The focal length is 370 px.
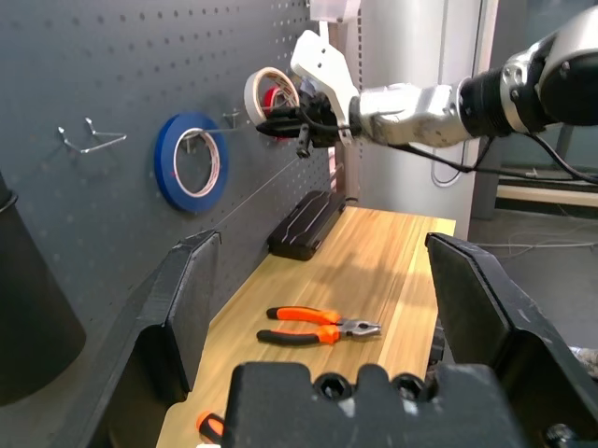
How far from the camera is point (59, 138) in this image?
30.2 centimetres

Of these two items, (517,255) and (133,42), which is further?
(517,255)

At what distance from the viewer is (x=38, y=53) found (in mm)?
281

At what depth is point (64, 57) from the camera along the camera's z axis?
0.298 m

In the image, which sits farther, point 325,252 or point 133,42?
point 325,252

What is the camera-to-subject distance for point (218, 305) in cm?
52.5

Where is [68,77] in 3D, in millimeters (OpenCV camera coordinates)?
(-189, -123, 302)

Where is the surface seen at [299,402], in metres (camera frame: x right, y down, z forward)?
(0.000, 0.028, 0.058)

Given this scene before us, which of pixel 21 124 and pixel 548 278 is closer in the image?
pixel 21 124

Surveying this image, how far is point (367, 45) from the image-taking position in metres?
0.874

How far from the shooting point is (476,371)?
6.5cm

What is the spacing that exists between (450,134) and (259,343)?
336 mm

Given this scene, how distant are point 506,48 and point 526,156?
0.750 m

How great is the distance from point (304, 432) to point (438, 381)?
25 millimetres

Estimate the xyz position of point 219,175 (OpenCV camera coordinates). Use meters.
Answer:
(-0.102, -0.064, 0.479)

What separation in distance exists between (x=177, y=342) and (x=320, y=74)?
0.347 meters

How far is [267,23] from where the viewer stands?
1.839 feet

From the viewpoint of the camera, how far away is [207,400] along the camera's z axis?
410 millimetres

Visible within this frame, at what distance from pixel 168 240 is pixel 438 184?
2.792 feet

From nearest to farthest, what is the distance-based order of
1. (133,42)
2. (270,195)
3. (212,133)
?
(133,42) < (212,133) < (270,195)

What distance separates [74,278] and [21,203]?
3.16 inches

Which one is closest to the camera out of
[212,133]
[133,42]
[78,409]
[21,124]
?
[78,409]

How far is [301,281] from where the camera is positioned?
0.575 meters
